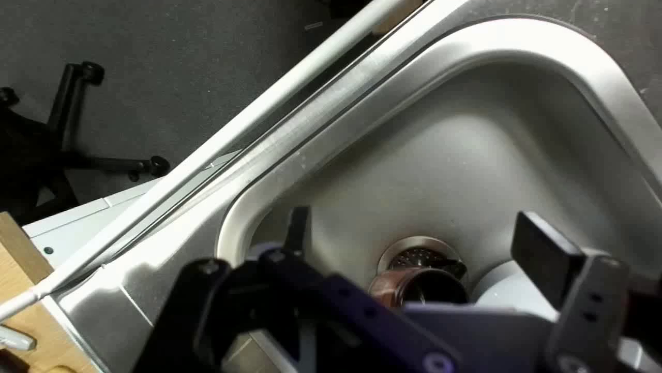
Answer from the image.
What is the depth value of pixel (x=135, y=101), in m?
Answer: About 1.325 meters.
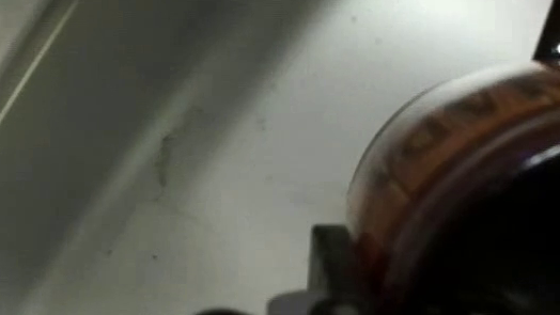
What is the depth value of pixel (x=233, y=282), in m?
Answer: About 0.356 meters.
